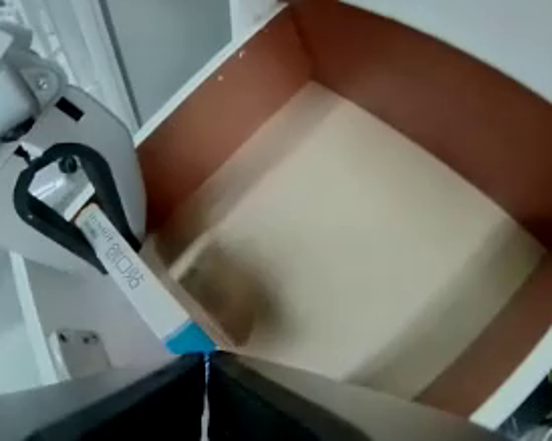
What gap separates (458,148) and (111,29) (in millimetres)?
573

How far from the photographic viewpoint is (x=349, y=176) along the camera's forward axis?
0.270m

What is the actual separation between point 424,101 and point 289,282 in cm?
18.0

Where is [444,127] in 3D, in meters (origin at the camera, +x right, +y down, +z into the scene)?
(0.132, -0.069, 0.221)

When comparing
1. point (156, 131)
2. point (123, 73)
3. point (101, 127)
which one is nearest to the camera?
point (101, 127)

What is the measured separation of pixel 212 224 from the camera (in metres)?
0.292

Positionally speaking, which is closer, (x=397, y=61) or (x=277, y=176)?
(x=397, y=61)

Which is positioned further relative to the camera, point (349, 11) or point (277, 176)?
point (277, 176)

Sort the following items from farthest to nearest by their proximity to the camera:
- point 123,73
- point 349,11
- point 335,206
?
point 123,73, point 335,206, point 349,11

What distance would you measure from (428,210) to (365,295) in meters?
0.085

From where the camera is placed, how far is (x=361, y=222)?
0.844 ft

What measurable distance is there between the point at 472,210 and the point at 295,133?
17.2cm

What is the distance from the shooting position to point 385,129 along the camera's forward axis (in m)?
0.272

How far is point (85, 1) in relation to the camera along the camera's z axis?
371mm

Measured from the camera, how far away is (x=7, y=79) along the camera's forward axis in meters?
0.084

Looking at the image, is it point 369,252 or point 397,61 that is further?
point 369,252

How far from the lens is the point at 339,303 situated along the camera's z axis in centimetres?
24.5

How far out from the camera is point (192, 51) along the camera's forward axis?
59.4 centimetres

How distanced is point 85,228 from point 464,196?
282mm

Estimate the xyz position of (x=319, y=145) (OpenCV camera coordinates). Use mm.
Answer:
(42, -70, 285)

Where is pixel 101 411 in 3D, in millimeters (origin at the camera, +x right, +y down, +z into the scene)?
(-37, 44, 55)

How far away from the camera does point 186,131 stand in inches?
9.89

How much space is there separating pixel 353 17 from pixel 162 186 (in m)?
0.219
